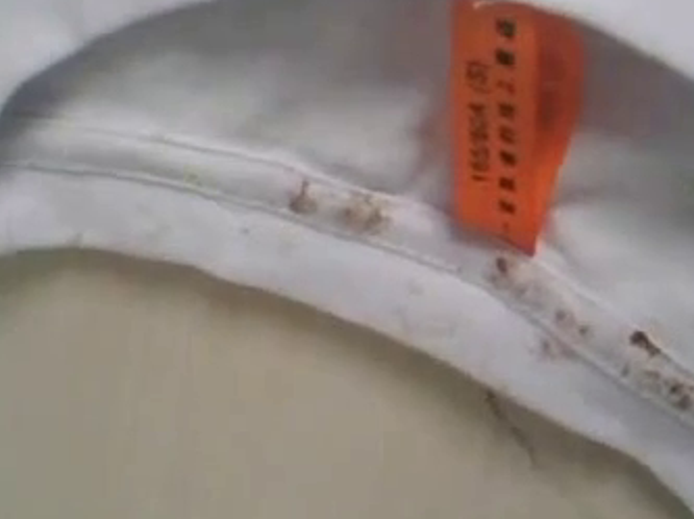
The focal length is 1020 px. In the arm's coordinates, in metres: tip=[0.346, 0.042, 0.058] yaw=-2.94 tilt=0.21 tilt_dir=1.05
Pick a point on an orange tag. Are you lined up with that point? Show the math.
Orange tag: pixel (515, 119)
Where the gripper would land: (414, 184)
Error right in the image ~ 0.016 m
Error up in the image ~ 0.019 m
Image right, in the arm's axes = (cos(yaw), sin(yaw)) = (cos(-2.94), sin(-2.94)) = (-0.980, -0.200)
Image up, in the arm's axes = (-sin(yaw), cos(yaw)) = (0.200, -0.980)
Move = error right * image right + error up * image up = 0.016 * (-0.980, -0.200) + 0.019 * (0.200, -0.980) = (-0.012, -0.022) m
Goal = tip + move = (0.346, 0.042) + (-0.012, -0.022) = (0.334, 0.020) m
Distance to move = sqrt((-0.012)**2 + (-0.022)**2) = 0.025 m
Lined up (within 0.02 m)? 0.025 >= 0.02, so no
